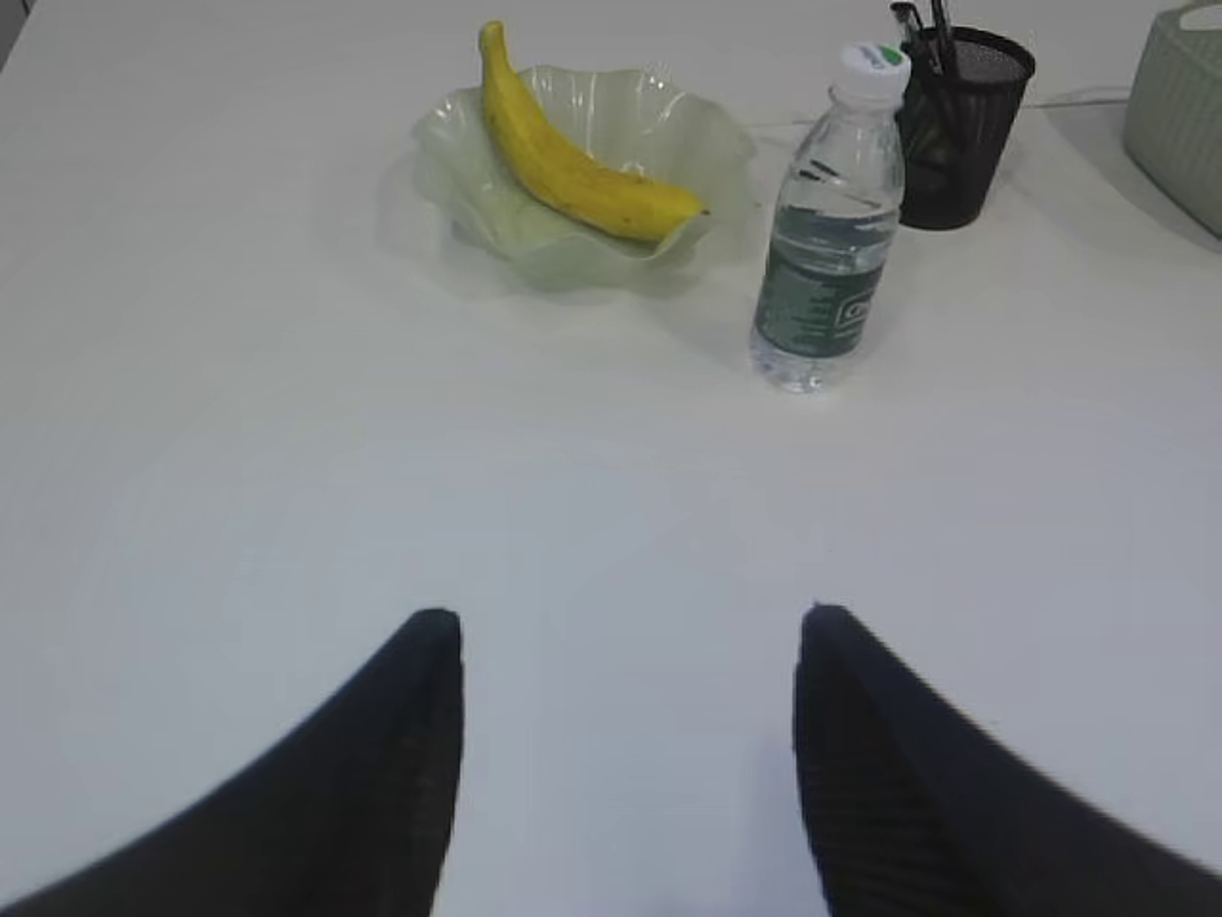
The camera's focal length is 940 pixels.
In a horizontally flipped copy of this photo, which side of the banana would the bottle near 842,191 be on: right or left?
left
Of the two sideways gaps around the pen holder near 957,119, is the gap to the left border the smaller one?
no
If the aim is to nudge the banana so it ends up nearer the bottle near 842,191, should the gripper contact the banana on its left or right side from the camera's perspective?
left
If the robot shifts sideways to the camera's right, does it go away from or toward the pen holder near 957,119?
toward
